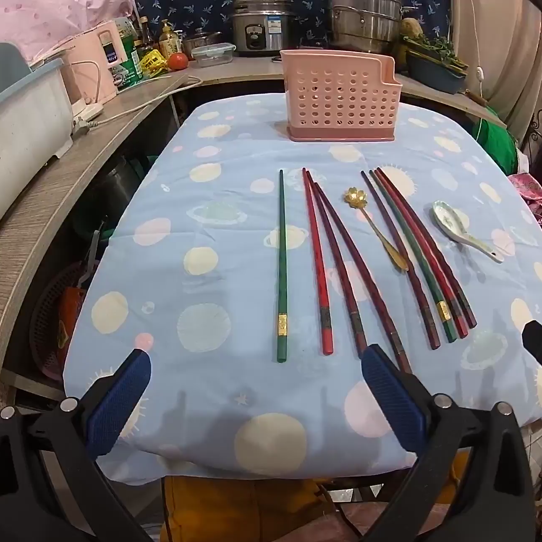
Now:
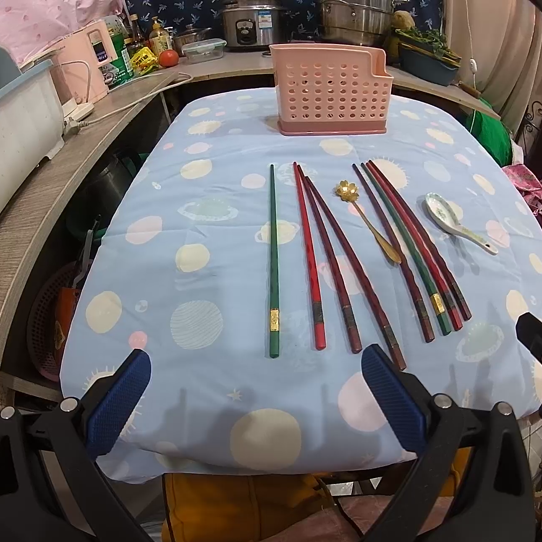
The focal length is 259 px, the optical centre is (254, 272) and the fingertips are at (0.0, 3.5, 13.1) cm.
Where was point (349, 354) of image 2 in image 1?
[355, 359]
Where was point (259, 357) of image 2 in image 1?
[265, 361]
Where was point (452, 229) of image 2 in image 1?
[459, 237]
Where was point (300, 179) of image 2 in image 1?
[309, 184]
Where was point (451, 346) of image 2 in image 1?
[456, 353]
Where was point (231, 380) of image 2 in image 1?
[236, 384]
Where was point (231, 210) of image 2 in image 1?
[240, 214]
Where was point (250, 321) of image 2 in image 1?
[257, 326]
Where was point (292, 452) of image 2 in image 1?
[297, 457]
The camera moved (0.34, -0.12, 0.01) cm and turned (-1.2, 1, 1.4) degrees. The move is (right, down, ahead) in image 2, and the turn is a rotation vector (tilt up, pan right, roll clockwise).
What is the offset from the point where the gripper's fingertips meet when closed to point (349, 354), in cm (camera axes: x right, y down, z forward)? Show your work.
Same point in image 1: (355, 359)
Lens distortion: too large to triangulate
Depth ≈ 18.6 cm
Right of the camera ≈ 7.5 cm
Down from the camera ≈ 6.4 cm
From the fingertips = (right, down, depth) − fingertips = (7.5, 6.4, 18.6) − (0.0, 3.5, 13.1) = (7.5, 2.9, 5.5) cm
Would the fingertips close on that exact spot? no
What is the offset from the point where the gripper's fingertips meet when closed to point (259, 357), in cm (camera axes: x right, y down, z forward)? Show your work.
Same point in image 1: (265, 361)
Lens distortion: small
Corrected for the turn = (265, 361) rotated by (1.2, -1, -1.4) degrees = (263, 355)
Parallax in x = 263 − 259 = 4 px, too small to triangulate
Depth ≈ 19.4 cm
Right of the camera ≈ 0.4 cm
Down from the camera ≈ 6.6 cm
From the fingertips = (right, down, depth) − fingertips = (0.4, 6.6, 19.4) − (0.0, 3.5, 13.1) = (0.4, 3.1, 6.3) cm
Would the fingertips close on that exact spot? no
